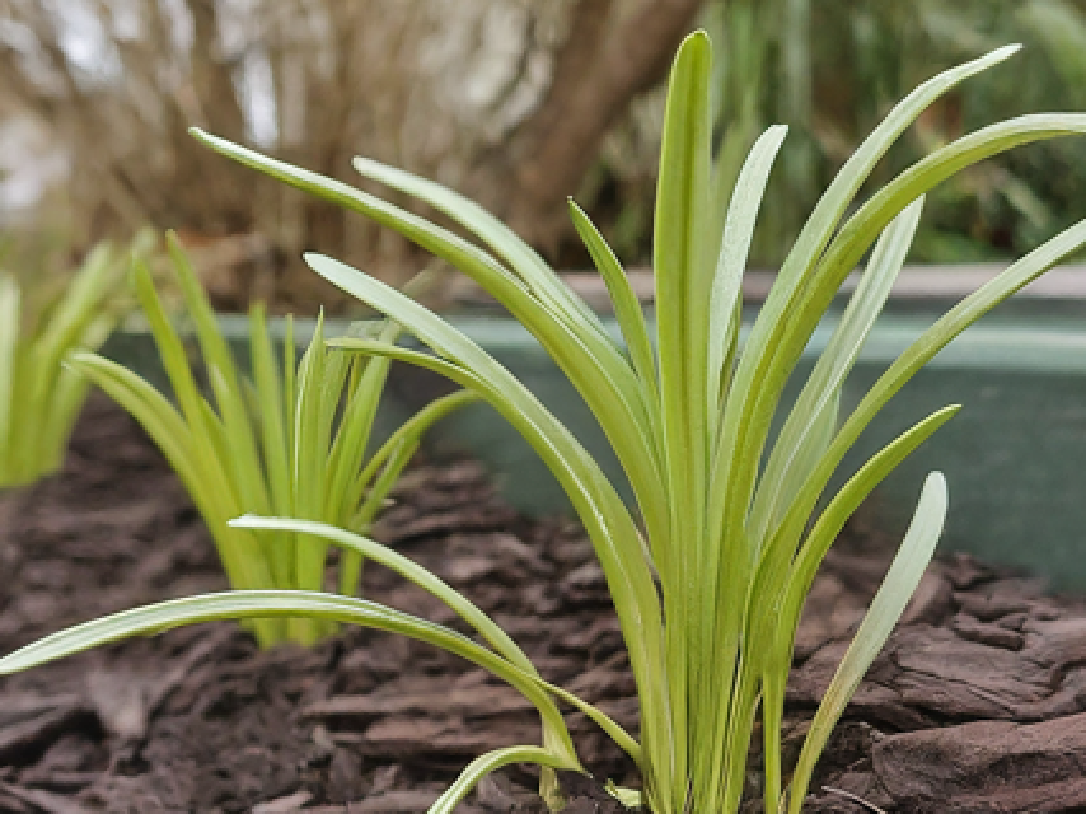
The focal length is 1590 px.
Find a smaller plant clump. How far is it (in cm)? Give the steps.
Pixel: (268, 443)
Edges: (136, 265), (359, 571)
Size in pixels = √((359 - 136)² + (571 - 265)²) = 379 px
Physical size ≈ 13.6 cm
Depth = focal length × physical size / size in pixels = 1590 × 13.6 / 379 = 57.1 cm
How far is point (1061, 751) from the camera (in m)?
0.423
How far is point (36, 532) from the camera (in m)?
0.752
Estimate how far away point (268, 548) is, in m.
0.587
